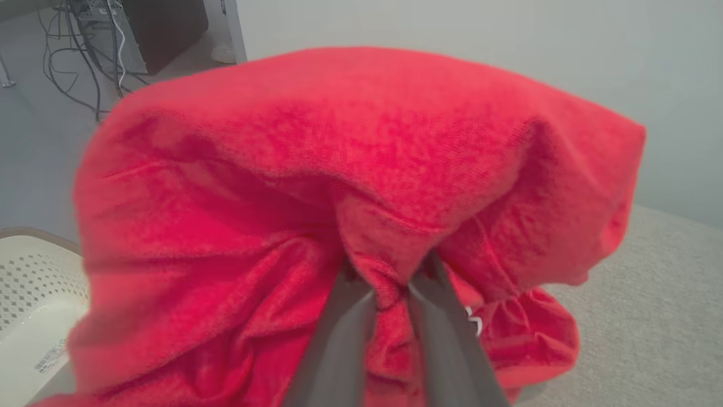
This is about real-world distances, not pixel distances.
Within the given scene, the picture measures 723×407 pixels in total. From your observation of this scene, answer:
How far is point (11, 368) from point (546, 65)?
0.94m

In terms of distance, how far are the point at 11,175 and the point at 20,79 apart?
2.109 feet

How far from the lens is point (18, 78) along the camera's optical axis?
1398mm

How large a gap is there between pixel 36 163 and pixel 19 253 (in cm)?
58.6

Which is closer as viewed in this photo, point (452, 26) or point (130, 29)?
point (452, 26)

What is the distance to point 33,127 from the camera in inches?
45.84

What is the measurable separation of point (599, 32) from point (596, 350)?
1.388 feet

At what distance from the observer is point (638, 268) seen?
22.4 centimetres

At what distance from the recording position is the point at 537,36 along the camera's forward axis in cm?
45.4

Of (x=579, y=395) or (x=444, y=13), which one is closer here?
(x=579, y=395)

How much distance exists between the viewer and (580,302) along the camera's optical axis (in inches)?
8.02

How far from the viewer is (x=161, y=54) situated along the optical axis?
4.531 feet

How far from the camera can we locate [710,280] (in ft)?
0.71

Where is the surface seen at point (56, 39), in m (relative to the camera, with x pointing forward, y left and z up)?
(1.536, 1.261, 0.680)

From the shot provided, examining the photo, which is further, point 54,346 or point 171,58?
point 171,58

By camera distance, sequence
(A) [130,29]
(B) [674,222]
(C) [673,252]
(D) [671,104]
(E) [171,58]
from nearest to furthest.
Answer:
(C) [673,252]
(B) [674,222]
(D) [671,104]
(A) [130,29]
(E) [171,58]

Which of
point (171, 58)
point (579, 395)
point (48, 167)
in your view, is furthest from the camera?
point (171, 58)

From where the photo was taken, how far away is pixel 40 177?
99.7 centimetres

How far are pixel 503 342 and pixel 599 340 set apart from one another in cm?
7.7

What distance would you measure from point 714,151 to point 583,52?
0.782ft

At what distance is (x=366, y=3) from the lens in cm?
52.6

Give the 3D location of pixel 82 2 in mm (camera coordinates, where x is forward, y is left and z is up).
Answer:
(1133, 855, 618)

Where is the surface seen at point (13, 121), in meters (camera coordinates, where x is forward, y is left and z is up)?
(1.187, 1.110, 0.261)
